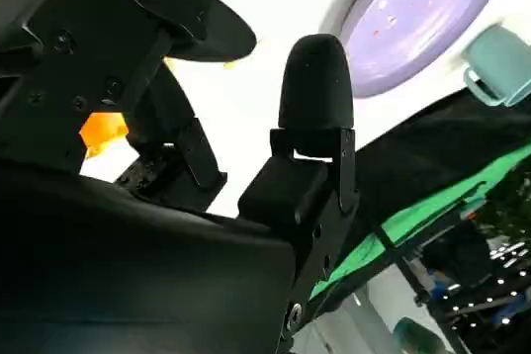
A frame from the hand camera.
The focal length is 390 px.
Q1. Distance from camera: which is greater, the plate or the mug? Answer in a sentence.
A1. Comparing the mug and the plate, the more distant object is the mug.

Q2. Tell me the width of the mug in the real world. Answer in a sentence.
A2. Edge to edge, the mug spans 115 mm.

